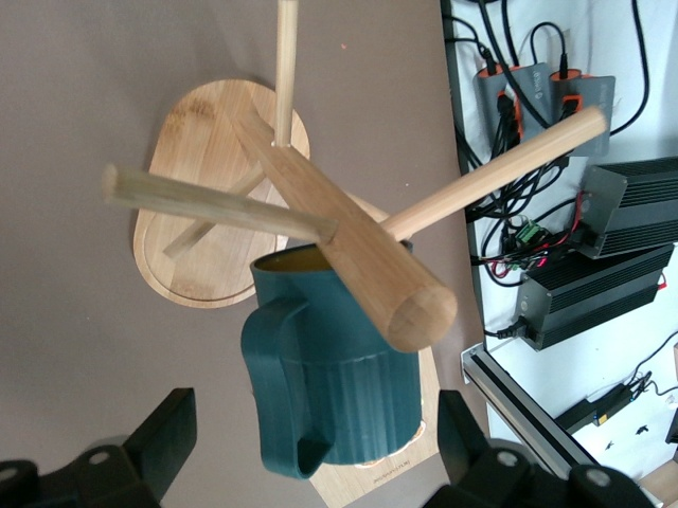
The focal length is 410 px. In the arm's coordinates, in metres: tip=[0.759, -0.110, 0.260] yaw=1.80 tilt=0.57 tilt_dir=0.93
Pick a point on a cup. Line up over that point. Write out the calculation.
Cup: at (337, 396)
Spot straight below the gripper: (302, 383)
Error right in the picture ~ 0.012 m
Error up in the picture ~ -0.005 m
Picture right, in the arm's axes = (cos(yaw), sin(yaw)) = (cos(1.80), sin(1.80)) = (-0.227, 0.974)
Picture up, in the arm's axes = (-sin(yaw), cos(yaw)) = (-0.974, -0.227)
Move = error right * picture right + error up * picture up = 0.012 * (-0.227, 0.974) + (-0.005) * (-0.974, -0.227) = (0.002, 0.013) m
Goal = tip + move = (0.759, -0.110) + (0.002, 0.013) = (0.761, -0.097) m
Distance to move = sqrt(0.002**2 + 0.013**2) = 0.013 m
Lined up to begin with (within 0.02 m)? 0.013 < 0.02, so yes
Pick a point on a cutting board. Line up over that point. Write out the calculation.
Cutting board: at (198, 148)
Spot straight below the gripper: (302, 383)
Error right in the picture ~ -0.011 m
Error up in the picture ~ 0.051 m
Picture right, in the arm's axes = (cos(yaw), sin(yaw)) = (cos(1.80), sin(1.80)) = (-0.227, 0.974)
Picture up, in the arm's axes = (-sin(yaw), cos(yaw)) = (-0.974, -0.227)
Move = error right * picture right + error up * picture up = -0.011 * (-0.227, 0.974) + 0.051 * (-0.974, -0.227) = (-0.047, -0.022) m
Goal = tip + move = (0.759, -0.110) + (-0.047, -0.022) = (0.712, -0.132) m
Distance to move = sqrt((-0.047)**2 + (-0.022)**2) = 0.052 m
Lined up to begin with (within 0.02 m)? 0.052 >= 0.02, so no
